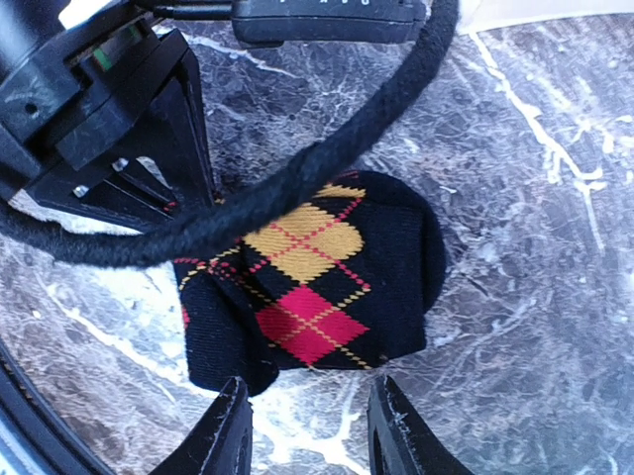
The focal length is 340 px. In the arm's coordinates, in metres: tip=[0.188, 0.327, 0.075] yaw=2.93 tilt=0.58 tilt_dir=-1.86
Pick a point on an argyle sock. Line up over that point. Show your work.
Argyle sock: at (331, 289)
Where the gripper would land: (303, 366)
Gap right in the picture ~ 0.012 m
Gap up in the picture ~ 0.036 m
Picture right, in the arm's axes = (cos(yaw), sin(yaw)) = (cos(2.93), sin(2.93)) = (-0.978, 0.210)
Picture up, in the arm's axes = (-sin(yaw), cos(yaw)) = (-0.210, -0.978)
Move = gap right * picture right + gap up * picture up = 0.012 * (-0.978, 0.210) + 0.036 * (-0.210, -0.978) = (-0.019, -0.033) m
New position = tip + move = (0.188, 0.327) + (-0.019, -0.033) = (0.169, 0.294) m
Length of the move = sqrt((-0.019)**2 + (-0.033)**2) = 0.038 m
Lined up to begin with (within 0.02 m)? 0.038 >= 0.02, so no
